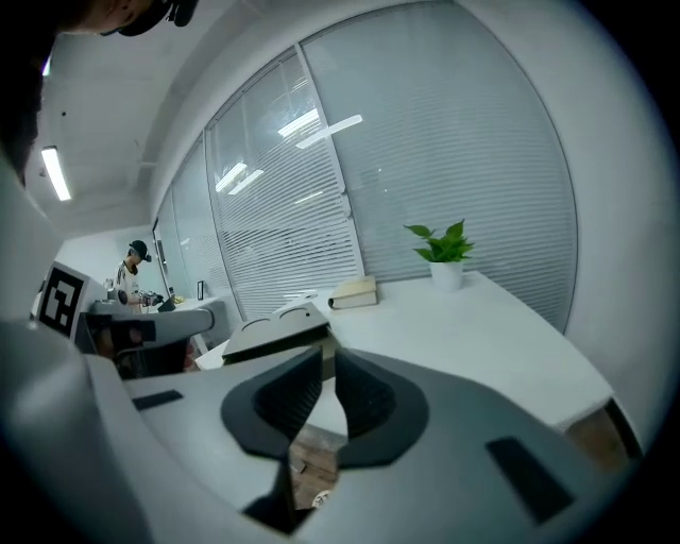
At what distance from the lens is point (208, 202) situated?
42.56 inches

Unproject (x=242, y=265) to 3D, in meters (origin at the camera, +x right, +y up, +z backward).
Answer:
(-0.662, 0.040, -1.073)

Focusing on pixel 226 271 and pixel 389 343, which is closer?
pixel 389 343

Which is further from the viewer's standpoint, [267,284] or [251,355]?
[267,284]

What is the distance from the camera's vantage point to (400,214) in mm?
608

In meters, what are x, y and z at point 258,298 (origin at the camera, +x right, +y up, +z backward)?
(-0.540, -0.198, -1.082)

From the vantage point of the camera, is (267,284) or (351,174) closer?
(351,174)

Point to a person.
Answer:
(132,279)

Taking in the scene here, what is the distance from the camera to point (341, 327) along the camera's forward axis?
403 mm

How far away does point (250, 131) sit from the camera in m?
0.79

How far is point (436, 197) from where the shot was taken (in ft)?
1.75

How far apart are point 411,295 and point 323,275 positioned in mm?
457

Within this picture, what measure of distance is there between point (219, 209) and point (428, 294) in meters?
1.46

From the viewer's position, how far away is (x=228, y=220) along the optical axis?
1041 mm

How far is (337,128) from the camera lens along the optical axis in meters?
0.61

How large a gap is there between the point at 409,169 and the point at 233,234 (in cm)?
116.8

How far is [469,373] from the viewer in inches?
6.39

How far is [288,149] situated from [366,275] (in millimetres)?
786
